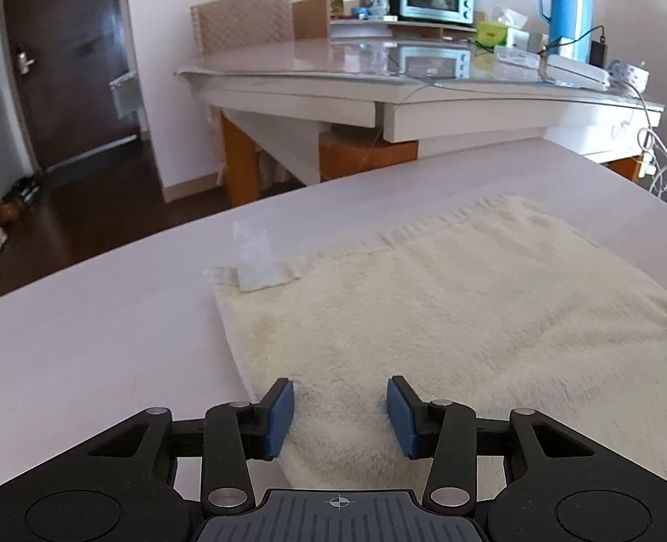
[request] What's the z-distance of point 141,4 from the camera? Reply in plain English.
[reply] 1.16 m or so.
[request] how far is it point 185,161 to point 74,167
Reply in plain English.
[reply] Around 1.59 m, point to point.
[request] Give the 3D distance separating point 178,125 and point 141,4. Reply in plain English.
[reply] roughly 0.63 m
